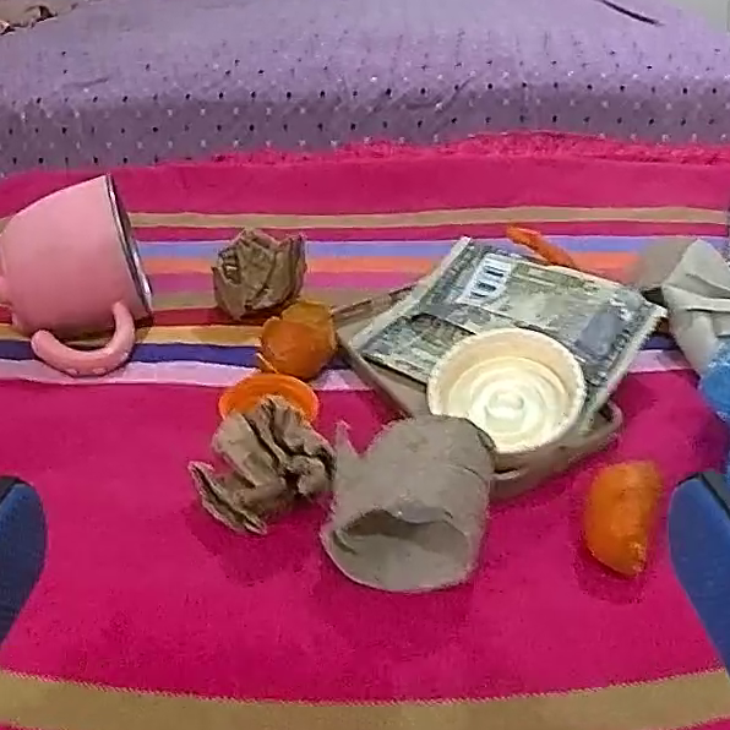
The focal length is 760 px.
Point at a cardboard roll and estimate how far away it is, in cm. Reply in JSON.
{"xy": [409, 516], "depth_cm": 22.2}
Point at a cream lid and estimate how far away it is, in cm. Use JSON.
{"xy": [507, 387], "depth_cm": 29.7}
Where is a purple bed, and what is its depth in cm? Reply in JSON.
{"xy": [305, 69], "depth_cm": 111.7}
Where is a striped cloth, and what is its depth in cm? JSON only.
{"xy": [354, 718], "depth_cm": 18.8}
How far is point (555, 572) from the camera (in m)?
0.233
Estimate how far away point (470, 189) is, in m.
0.507
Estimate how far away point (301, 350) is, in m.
0.333
